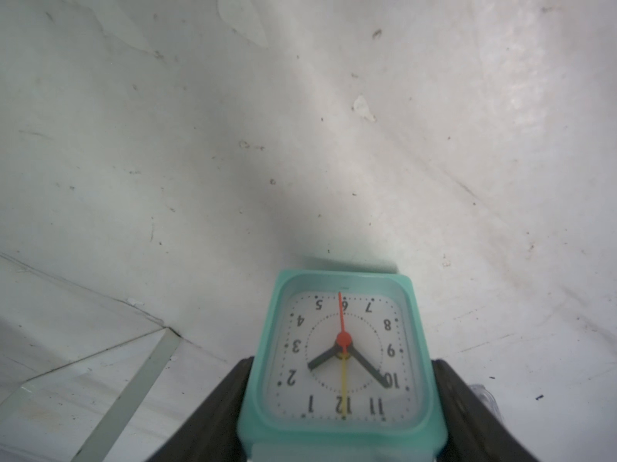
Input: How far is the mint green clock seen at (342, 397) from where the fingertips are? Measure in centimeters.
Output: 1.8 centimeters
